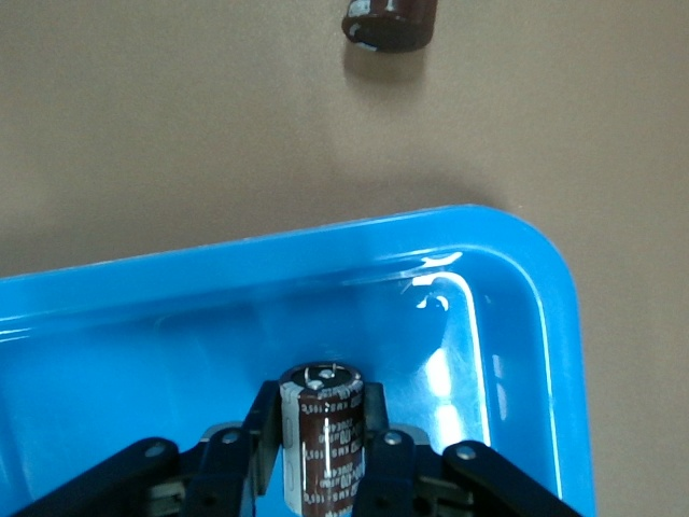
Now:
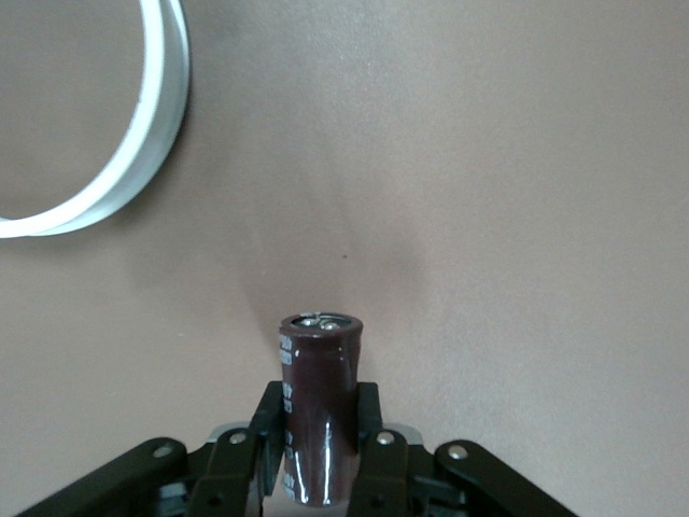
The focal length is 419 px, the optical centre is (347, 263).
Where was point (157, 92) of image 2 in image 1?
out of view
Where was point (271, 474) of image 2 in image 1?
on the gripper
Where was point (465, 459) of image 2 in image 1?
on the gripper
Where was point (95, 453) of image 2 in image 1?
[57, 80]
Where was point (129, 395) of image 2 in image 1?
out of view
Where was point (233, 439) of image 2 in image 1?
on the gripper
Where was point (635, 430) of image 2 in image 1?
out of view
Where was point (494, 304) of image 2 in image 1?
out of view
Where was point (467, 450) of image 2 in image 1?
on the gripper
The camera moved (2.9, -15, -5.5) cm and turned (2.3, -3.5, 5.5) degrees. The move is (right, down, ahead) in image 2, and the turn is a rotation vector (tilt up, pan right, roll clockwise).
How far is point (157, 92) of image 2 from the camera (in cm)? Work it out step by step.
In image 1: out of view, so can't triangulate
Depth by eye ≈ 17.0 cm
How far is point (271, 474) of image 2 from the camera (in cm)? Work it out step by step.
In image 1: it moves with the camera, so can't triangulate
Depth by eye ≈ 13.0 cm
